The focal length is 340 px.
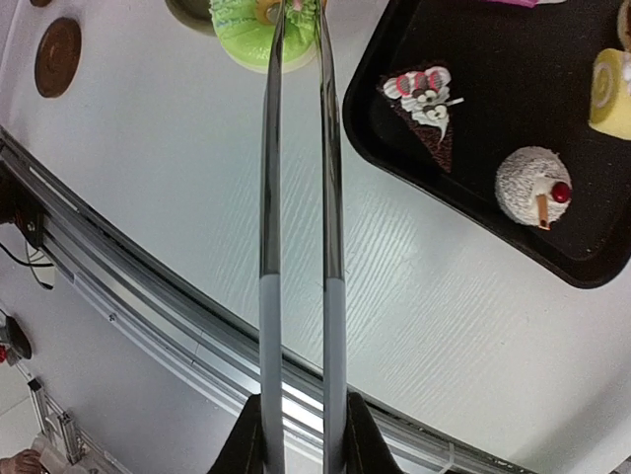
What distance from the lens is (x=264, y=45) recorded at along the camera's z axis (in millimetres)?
150

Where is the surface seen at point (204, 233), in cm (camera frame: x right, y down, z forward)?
(-9.6, -0.4, 30.5)

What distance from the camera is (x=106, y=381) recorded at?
16.88 inches

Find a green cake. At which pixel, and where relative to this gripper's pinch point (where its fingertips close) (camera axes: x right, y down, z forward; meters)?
(247,30), offset (-0.031, -0.159, 0.057)

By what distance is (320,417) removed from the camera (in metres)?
0.303

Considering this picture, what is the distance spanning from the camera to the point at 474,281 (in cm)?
23.7

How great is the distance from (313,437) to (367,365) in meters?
0.111

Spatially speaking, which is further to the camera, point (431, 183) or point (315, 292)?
point (315, 292)

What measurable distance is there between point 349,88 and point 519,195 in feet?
0.427

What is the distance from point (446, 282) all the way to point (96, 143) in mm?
385

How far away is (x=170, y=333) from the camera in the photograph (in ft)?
1.116

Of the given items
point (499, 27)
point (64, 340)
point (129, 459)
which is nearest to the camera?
point (499, 27)

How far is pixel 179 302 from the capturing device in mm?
331

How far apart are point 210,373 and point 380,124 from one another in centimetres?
29.6

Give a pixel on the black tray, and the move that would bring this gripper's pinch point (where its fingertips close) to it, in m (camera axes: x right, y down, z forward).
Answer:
(532, 110), offset (0.159, -0.142, 0.098)

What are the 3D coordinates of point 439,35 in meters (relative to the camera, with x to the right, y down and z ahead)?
(0.093, -0.143, 0.199)

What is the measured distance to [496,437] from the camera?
263 mm

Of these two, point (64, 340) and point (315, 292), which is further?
point (64, 340)

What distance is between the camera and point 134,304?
13.73 inches
